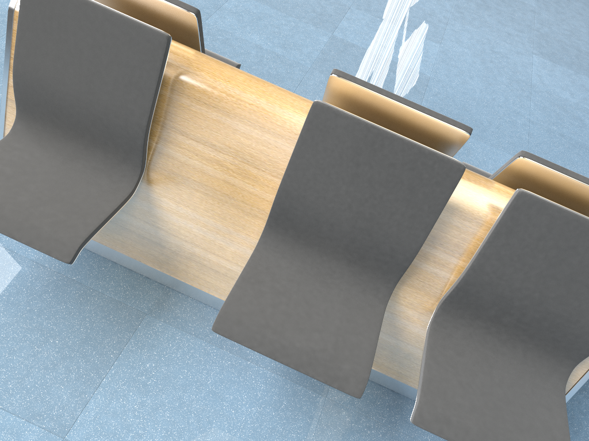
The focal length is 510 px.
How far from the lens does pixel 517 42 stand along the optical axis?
13.8ft

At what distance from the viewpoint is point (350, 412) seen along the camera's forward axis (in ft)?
6.14

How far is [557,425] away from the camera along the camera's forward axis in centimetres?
159

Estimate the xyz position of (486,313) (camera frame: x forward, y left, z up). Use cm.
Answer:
(168, -64, -31)

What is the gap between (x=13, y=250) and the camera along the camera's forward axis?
1.95 meters

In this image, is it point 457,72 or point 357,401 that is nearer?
point 357,401

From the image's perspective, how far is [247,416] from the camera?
1772 mm

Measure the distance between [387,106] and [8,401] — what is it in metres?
1.53

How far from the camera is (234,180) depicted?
1.74m

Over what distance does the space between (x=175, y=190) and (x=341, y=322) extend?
2.44 ft

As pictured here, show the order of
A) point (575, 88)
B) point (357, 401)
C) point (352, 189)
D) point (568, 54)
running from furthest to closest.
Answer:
point (568, 54)
point (575, 88)
point (357, 401)
point (352, 189)

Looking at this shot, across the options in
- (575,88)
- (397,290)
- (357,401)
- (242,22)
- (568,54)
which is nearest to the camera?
(397,290)

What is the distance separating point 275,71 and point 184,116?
1.54 meters

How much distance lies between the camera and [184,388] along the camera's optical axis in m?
1.78

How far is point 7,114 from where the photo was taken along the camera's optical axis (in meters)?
1.85

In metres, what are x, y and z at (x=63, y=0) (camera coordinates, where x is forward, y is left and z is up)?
(1.55, 0.70, 0.67)

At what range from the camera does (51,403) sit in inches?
64.7

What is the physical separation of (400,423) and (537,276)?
0.76m

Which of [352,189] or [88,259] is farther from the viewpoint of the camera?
[88,259]

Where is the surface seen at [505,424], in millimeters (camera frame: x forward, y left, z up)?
(1538, -636, -617)

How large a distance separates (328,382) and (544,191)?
959 millimetres

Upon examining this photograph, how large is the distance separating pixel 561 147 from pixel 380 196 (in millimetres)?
2364

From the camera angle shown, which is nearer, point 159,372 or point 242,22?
point 159,372
